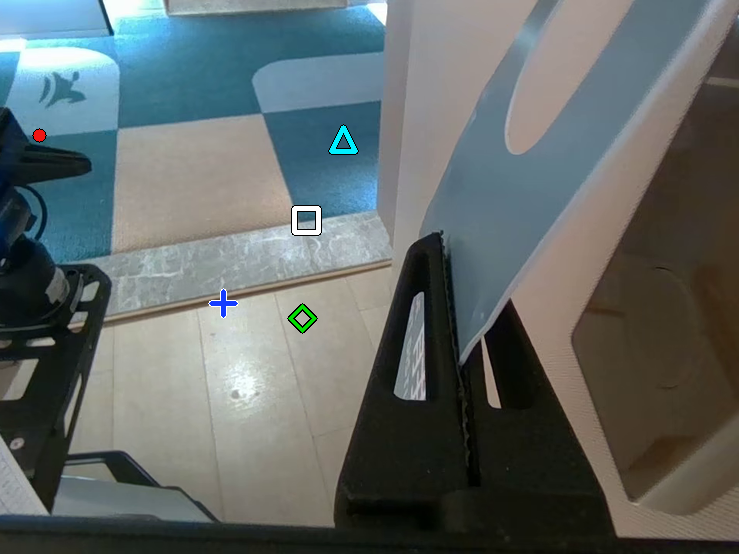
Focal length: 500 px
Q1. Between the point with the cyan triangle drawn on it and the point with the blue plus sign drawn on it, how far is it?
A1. Roughly 0.88 metres.

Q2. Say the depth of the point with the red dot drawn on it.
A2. Roughly 1.91 metres.

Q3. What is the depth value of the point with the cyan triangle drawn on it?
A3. Roughly 1.90 metres.

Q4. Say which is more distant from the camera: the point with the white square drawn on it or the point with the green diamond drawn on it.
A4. The point with the white square drawn on it.

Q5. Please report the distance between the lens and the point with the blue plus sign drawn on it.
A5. Roughly 1.33 metres.

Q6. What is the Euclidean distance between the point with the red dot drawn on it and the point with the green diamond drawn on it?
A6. Roughly 1.37 metres.

